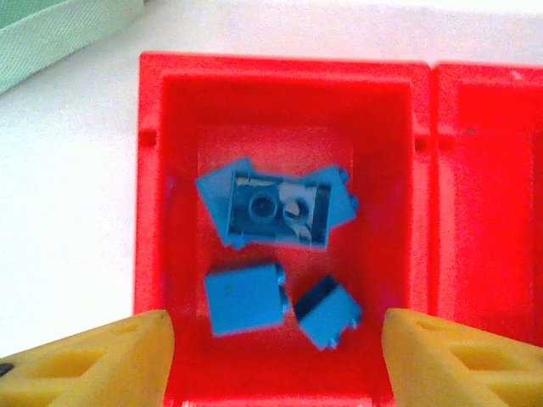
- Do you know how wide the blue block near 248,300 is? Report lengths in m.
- 0.041 metres
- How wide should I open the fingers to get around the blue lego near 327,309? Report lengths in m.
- 0.031 metres
